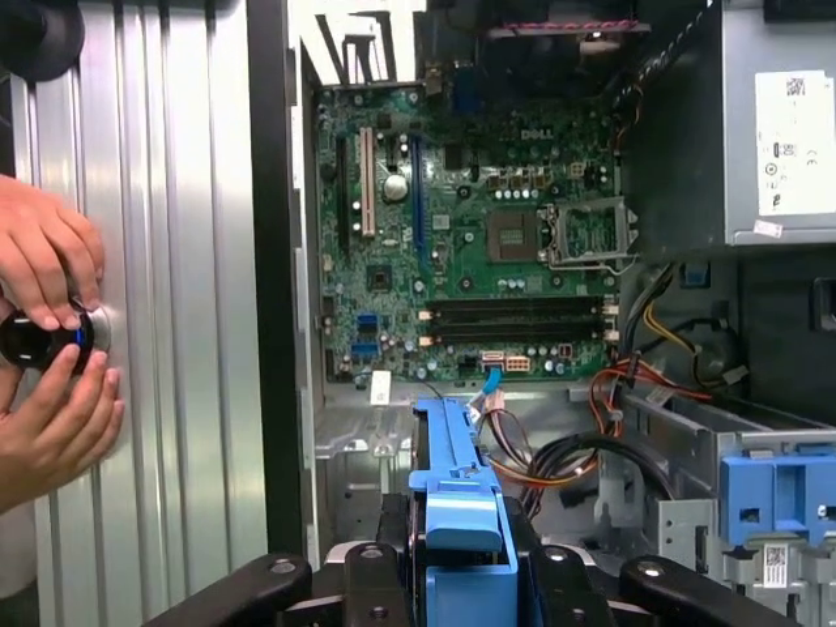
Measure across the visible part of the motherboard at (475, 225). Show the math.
True size ≈ 21.5 cm
Opposite edges: (474, 115), (478, 378)
Size in the image = √((478 − 474)² + (378 − 115)²) = 263 px
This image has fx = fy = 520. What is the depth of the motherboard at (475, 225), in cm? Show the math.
Depth = focal length × true size / size in the image = 520 × 21.5 / 263 = 42.5 cm
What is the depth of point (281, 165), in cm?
27.1
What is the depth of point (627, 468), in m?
0.391
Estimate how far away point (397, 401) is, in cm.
43.1
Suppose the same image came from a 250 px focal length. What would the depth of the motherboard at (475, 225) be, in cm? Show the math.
Depth = focal length × true size / size in the image = 250 × 21.5 / 263 = 20.4 cm
